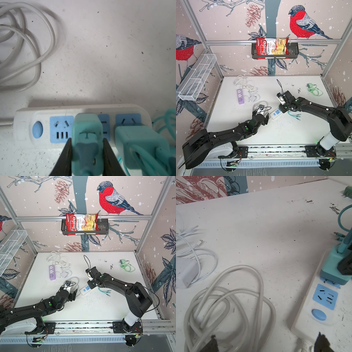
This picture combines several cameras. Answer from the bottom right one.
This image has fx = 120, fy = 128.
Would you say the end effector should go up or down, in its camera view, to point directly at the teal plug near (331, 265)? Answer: up
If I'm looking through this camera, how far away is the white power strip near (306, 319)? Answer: ~16.9 centimetres
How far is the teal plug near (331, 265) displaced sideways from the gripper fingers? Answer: right by 10.2 centimetres
